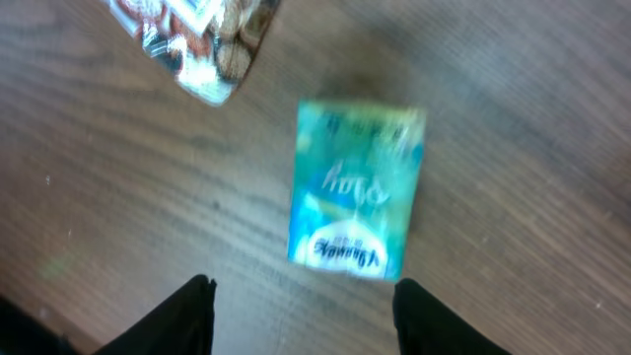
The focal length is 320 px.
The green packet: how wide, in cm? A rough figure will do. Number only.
5
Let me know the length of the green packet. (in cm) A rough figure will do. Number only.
7
